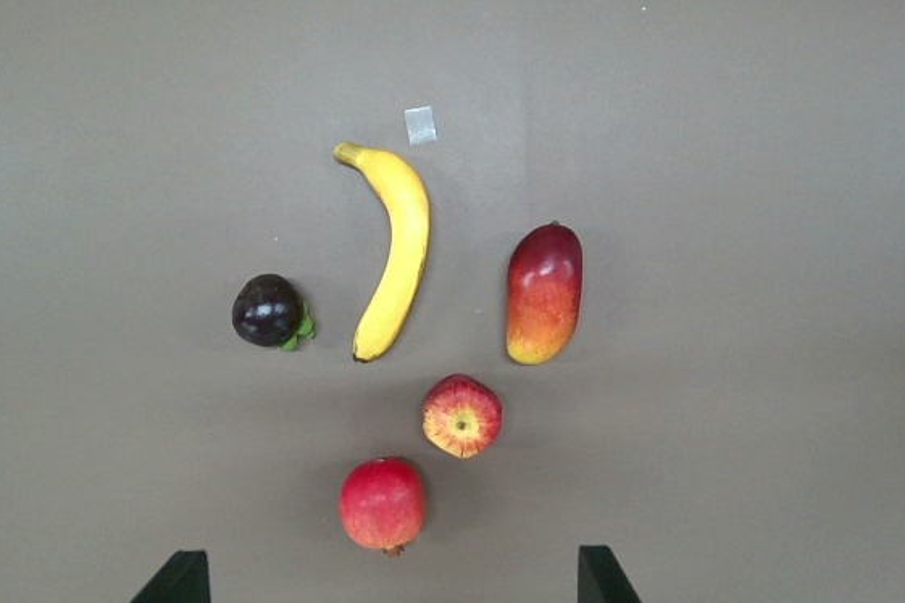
Can I get the width of the small red apple at pixel (462,411)? -> 0.068 m
will need to grip the pomegranate, how wide is it -> 0.073 m
